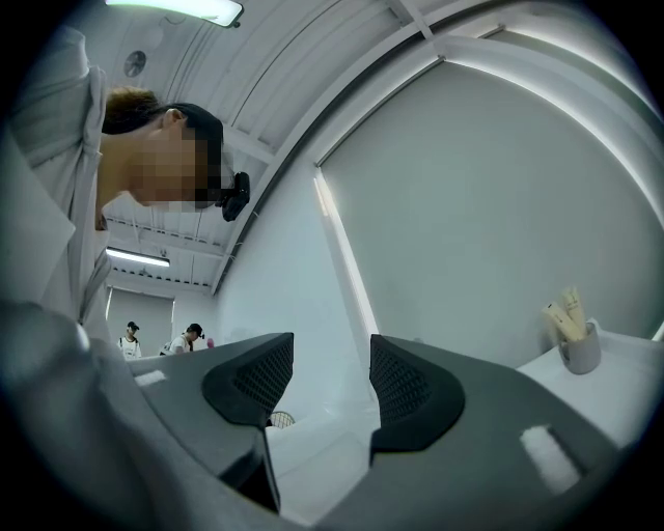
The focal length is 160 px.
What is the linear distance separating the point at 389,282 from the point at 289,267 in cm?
69.3

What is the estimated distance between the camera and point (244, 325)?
156.4 cm

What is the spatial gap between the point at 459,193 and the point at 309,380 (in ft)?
3.88

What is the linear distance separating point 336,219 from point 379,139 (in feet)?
2.21

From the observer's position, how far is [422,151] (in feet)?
2.27

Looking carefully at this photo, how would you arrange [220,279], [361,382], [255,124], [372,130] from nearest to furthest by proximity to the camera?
[361,382] → [372,130] → [255,124] → [220,279]

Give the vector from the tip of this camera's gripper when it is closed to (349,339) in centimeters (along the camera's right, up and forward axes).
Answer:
(7.4, -28.7, 53.2)

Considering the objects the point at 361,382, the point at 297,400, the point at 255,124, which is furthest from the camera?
the point at 255,124

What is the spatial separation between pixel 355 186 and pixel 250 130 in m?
1.27

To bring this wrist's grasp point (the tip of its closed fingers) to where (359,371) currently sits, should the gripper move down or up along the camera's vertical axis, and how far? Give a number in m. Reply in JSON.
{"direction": "down", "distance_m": 0.400}

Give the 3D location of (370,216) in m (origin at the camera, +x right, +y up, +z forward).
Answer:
(0.212, 0.259, 0.860)

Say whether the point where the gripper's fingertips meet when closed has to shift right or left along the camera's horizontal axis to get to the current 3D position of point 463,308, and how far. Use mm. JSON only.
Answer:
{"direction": "right", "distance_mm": 482}

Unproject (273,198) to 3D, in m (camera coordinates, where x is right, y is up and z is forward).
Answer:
(-0.691, 0.724, 1.665)

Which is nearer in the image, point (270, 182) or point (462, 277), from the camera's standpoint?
point (462, 277)

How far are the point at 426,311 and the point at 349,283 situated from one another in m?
0.37

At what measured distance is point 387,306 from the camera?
2.227 ft

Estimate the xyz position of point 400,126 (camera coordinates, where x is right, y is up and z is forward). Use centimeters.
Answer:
(45.8, 92.4, 82.0)

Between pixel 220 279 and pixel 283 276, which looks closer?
pixel 283 276

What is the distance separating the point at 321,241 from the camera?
0.89 m

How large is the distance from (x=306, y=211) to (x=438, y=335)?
1060mm

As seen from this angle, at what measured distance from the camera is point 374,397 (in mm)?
484

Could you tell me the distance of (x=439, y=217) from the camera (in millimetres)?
595

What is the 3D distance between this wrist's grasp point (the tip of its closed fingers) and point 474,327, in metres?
0.62

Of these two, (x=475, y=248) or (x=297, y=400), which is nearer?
(x=475, y=248)

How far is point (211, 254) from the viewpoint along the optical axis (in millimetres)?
2267

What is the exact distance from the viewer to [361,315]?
0.68 metres

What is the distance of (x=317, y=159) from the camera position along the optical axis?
1.38m
